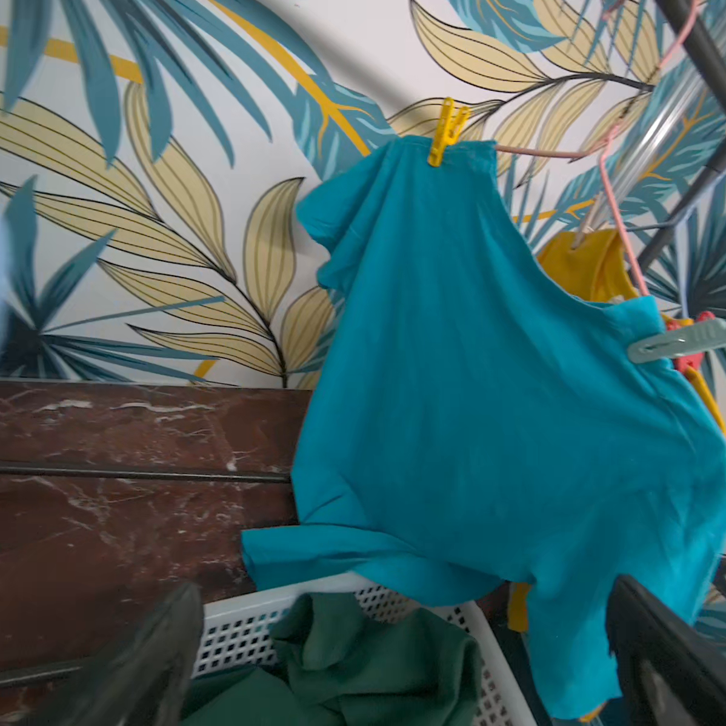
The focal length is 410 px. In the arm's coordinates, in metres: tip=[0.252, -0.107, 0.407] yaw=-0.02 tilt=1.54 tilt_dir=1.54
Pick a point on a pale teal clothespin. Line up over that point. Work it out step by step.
Pale teal clothespin: at (710, 334)
Spot straight below the gripper: below the picture
Error right in the picture ~ 0.162 m
Error up in the picture ~ 0.156 m
Picture right, in the arm's axes = (cos(yaw), sin(yaw)) = (cos(-0.02), sin(-0.02)) = (1.000, -0.020)
Picture up, in the arm's axes = (-sin(yaw), cos(yaw)) = (0.020, 1.000)
Move = error right * picture right + error up * picture up = 0.162 * (1.000, -0.020) + 0.156 * (0.020, 1.000) = (0.165, 0.153) m
Goal = tip + move = (0.252, -0.107) + (0.165, 0.153) = (0.417, 0.046) m
Length of the move = sqrt(0.165**2 + 0.153**2) = 0.225 m
Lined up already (within 0.02 m)? 0.225 >= 0.02, so no
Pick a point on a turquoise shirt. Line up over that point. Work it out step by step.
Turquoise shirt: at (500, 456)
Spot straight below the gripper: below the picture
Error right in the picture ~ 0.149 m
Error up in the picture ~ 0.223 m
Picture right, in the arm's axes = (cos(yaw), sin(yaw)) = (cos(-0.02), sin(-0.02)) = (1.000, -0.020)
Picture up, in the arm's axes = (-sin(yaw), cos(yaw)) = (0.020, 1.000)
Move = error right * picture right + error up * picture up = 0.149 * (1.000, -0.020) + 0.223 * (0.020, 1.000) = (0.153, 0.220) m
Goal = tip + move = (0.252, -0.107) + (0.153, 0.220) = (0.405, 0.113) m
Length of the move = sqrt(0.153**2 + 0.220**2) = 0.268 m
Lined up already (within 0.02 m)? 0.268 >= 0.02, so no
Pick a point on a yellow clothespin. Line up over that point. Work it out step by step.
Yellow clothespin: at (451, 119)
Spot straight below the gripper: below the picture
Error right in the picture ~ -0.006 m
Error up in the picture ~ 0.380 m
Picture right, in the arm's axes = (cos(yaw), sin(yaw)) = (cos(-0.02), sin(-0.02)) = (1.000, -0.020)
Picture up, in the arm's axes = (-sin(yaw), cos(yaw)) = (0.020, 1.000)
Move = error right * picture right + error up * picture up = -0.006 * (1.000, -0.020) + 0.380 * (0.020, 1.000) = (0.002, 0.380) m
Goal = tip + move = (0.252, -0.107) + (0.002, 0.380) = (0.254, 0.273) m
Length of the move = sqrt(0.002**2 + 0.380**2) = 0.380 m
Lined up already (within 0.02 m)? 0.380 >= 0.02, so no
